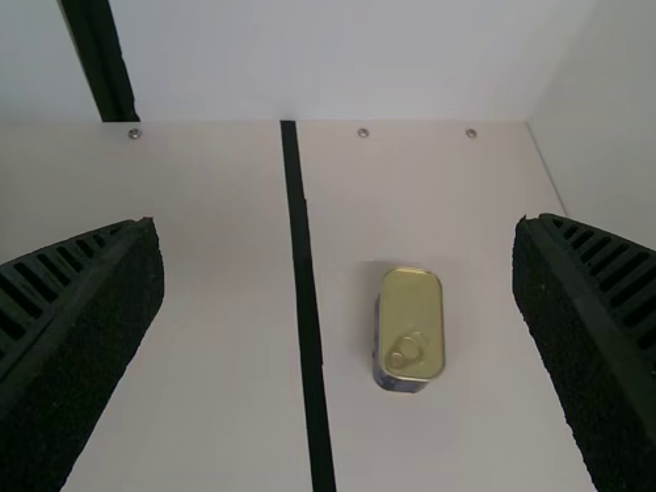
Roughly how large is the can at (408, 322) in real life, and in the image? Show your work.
True size ≈ 10.5 cm
Edge pixels: (408, 268), (408, 391)
Apparent size = 391 − 268 = 123 px
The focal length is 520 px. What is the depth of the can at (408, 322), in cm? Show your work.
Distance = focal length × true size ÷ apparent size = 520 × 10.5 ÷ 123 = 44.4 cm
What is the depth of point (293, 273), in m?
0.50
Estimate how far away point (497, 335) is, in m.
0.50
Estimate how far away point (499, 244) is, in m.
0.56
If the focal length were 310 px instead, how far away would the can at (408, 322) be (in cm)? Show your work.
Distance = focal length × true size ÷ apparent size = 310 × 10.5 ÷ 123 = 26.5 cm
